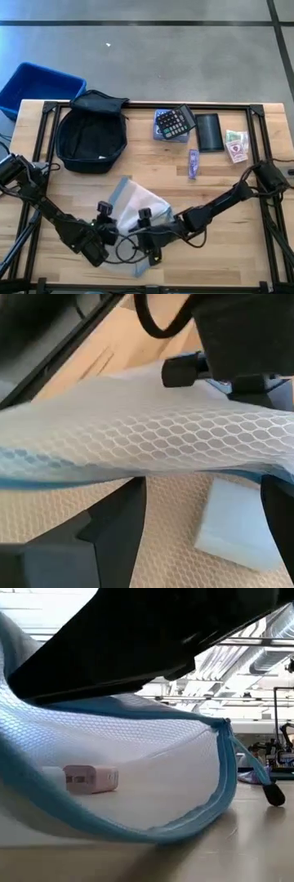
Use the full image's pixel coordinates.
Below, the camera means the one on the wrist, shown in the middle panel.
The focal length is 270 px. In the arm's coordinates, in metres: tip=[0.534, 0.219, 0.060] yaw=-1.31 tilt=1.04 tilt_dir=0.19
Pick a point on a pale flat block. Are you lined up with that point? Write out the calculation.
Pale flat block: pixel (235, 523)
Where the gripper would land if lowered straight down: (183, 543)
Offset right in the picture ~ 0.035 m
Offset up in the picture ~ 0.014 m
Picture right, in the arm's axes = (cos(yaw), sin(yaw)) = (cos(-1.31), sin(-1.31)) = (0.258, -0.966)
Picture up, in the arm's axes = (-sin(yaw), cos(yaw)) = (0.966, 0.258)
Move = offset right * picture right + offset up * picture up = 0.035 * (0.258, -0.966) + 0.014 * (0.966, 0.258) = (0.023, -0.030) m
Target = tip + move = (0.534, 0.219) + (0.023, -0.030) = (0.557, 0.189) m
Length of the move = sqrt(0.023**2 + (-0.030)**2) = 0.038 m
Lined up (within 0.02 m)? 0.038 >= 0.02, so no
